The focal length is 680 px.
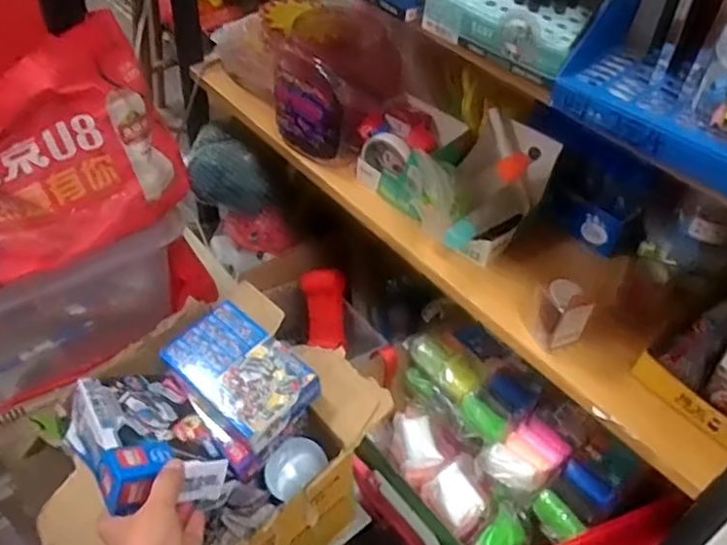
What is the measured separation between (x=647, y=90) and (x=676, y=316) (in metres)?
0.290

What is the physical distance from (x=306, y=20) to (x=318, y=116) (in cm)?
11.1

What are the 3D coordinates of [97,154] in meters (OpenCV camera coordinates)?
(-0.261, -0.116, 0.670)

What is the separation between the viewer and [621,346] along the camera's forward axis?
0.706 meters

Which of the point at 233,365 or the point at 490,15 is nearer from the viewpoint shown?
the point at 490,15

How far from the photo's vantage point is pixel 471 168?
0.780 m

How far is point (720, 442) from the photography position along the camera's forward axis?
62.9cm

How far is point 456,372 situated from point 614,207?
0.968ft

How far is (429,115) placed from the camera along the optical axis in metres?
0.813

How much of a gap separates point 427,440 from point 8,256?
19.50 inches

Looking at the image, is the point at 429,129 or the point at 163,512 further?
the point at 429,129

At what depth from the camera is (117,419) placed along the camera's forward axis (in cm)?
59.4

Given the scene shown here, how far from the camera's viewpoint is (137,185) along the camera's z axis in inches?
27.39

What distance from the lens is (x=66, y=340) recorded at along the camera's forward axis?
2.625ft

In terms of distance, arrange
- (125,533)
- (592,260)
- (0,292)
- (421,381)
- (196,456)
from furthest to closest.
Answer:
(421,381)
(592,260)
(0,292)
(196,456)
(125,533)

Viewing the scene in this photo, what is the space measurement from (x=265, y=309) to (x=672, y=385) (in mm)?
420

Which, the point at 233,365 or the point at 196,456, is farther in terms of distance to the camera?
the point at 233,365

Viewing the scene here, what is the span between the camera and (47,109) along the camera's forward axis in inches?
25.11

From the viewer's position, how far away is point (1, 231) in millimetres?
669

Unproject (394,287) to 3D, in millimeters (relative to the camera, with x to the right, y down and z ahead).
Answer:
(49, 24, 1066)

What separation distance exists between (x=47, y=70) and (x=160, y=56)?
3.178 feet

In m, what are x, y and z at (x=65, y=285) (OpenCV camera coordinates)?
(-0.313, 0.014, 0.716)

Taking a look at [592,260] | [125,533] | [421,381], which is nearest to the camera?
[125,533]
